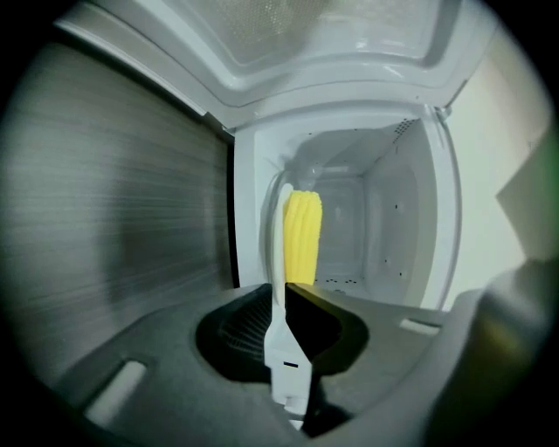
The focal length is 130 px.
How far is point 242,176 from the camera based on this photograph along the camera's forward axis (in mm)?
135

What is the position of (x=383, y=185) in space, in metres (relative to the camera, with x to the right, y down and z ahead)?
(0.208, -0.073, 0.220)

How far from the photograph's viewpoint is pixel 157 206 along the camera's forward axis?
75mm

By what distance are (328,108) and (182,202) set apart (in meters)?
0.16

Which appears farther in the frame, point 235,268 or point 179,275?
point 235,268

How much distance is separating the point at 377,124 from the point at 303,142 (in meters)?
0.11

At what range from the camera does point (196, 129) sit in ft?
0.32

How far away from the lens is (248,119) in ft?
0.38

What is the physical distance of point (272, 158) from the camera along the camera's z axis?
0.547ft

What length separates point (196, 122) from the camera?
0.325 feet

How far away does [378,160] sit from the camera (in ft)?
0.68

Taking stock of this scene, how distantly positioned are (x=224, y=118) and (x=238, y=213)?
10.3cm

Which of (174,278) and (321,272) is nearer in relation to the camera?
(174,278)

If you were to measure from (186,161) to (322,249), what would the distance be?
0.36 m

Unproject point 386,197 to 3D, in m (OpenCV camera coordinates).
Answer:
(0.210, -0.048, 0.215)

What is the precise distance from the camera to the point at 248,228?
13.7 cm

